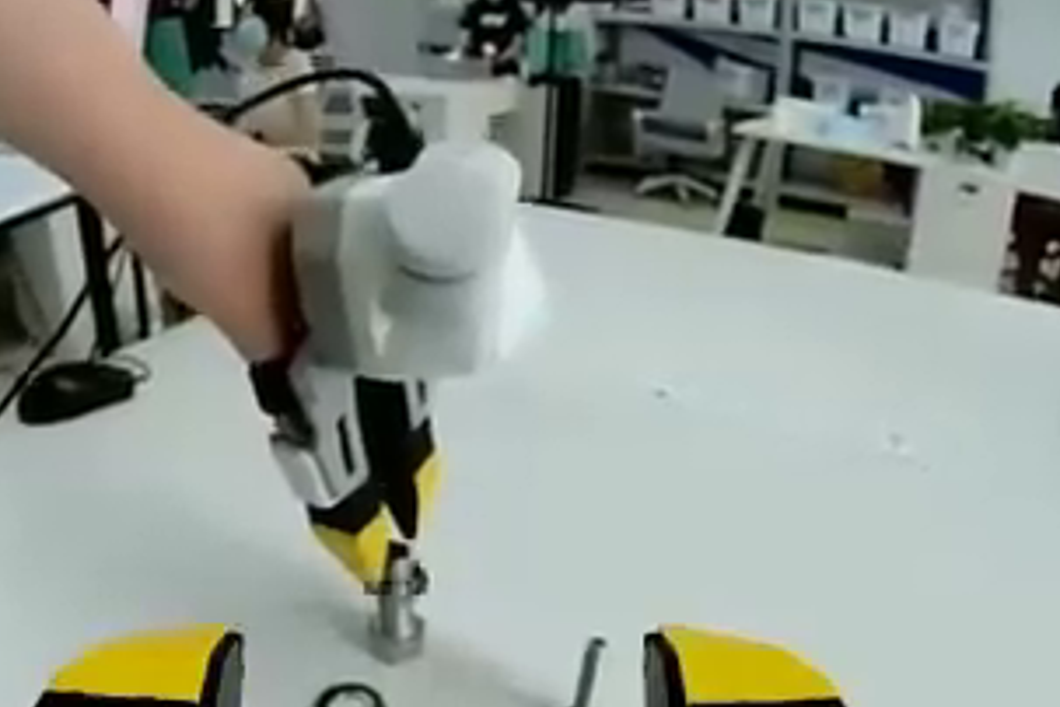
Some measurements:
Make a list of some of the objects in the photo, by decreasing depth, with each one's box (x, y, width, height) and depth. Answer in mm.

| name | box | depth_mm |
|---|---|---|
| white storage bin | [843, 0, 42, 46] | 4400 |
| white storage bin | [889, 10, 42, 42] | 4199 |
| white storage bin | [938, 7, 45, 53] | 3951 |
| green potted plant | [924, 102, 129, 62] | 2606 |
| black computer mouse | [17, 360, 123, 67] | 597 |
| silver metal bolt | [367, 542, 63, 123] | 354 |

